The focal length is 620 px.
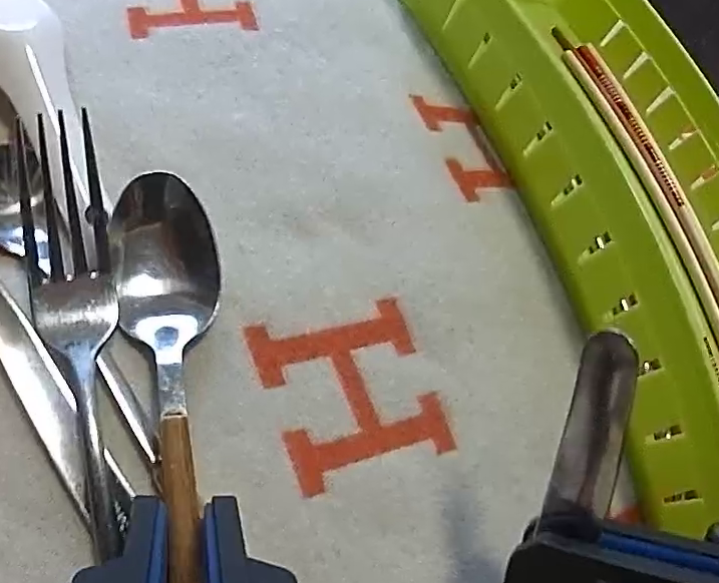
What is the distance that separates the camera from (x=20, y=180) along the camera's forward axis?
0.441 ft

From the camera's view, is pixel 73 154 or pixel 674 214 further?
pixel 674 214

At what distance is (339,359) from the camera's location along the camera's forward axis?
0.506ft

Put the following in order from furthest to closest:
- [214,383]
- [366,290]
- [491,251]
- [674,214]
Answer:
[674,214] → [491,251] → [366,290] → [214,383]

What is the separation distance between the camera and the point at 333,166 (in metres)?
0.18

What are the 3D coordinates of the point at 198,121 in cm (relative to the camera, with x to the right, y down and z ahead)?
(-4.4, -5.0, 17.0)

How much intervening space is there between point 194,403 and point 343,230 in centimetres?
6.4

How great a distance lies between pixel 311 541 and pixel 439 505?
0.04m

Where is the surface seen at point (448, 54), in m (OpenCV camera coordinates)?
(0.038, -0.088, 0.222)

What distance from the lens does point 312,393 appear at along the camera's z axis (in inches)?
5.80

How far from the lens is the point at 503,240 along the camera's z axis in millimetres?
194

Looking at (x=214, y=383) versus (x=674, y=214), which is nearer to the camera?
(x=214, y=383)

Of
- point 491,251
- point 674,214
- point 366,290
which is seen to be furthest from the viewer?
point 674,214

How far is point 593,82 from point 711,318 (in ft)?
0.37

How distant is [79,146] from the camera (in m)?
0.14

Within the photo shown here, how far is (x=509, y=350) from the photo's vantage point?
177mm

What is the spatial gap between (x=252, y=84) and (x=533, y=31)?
92mm

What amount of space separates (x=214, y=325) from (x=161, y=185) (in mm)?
37

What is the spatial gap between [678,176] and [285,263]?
19.5 cm

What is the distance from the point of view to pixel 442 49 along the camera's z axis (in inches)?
8.83

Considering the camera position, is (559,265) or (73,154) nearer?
(73,154)

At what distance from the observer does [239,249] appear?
6.16 inches

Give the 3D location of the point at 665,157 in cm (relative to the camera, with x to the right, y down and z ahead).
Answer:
(14.3, -6.2, 25.5)
